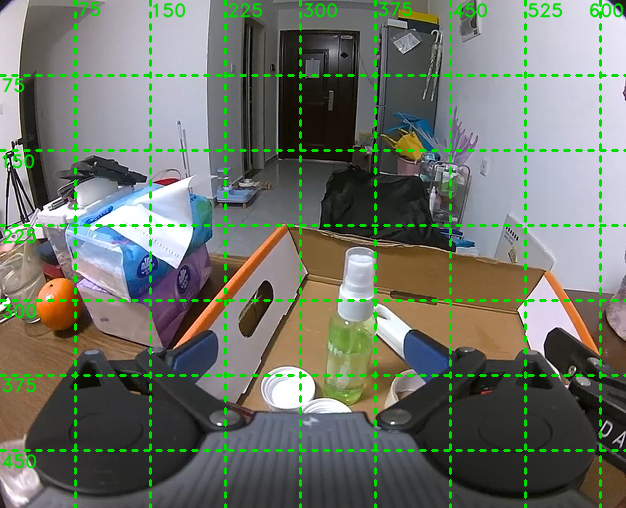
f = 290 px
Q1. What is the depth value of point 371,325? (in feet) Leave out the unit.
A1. 0.6

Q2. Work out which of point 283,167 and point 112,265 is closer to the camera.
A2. point 112,265

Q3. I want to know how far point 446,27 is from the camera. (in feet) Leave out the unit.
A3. 5.6

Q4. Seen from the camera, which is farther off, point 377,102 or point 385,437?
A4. point 377,102

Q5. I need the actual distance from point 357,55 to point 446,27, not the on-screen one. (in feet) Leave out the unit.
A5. 6.8

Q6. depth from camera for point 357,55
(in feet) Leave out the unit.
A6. 11.3

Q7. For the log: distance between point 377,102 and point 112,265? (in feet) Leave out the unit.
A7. 9.0

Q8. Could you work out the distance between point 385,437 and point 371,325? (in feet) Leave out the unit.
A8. 0.4

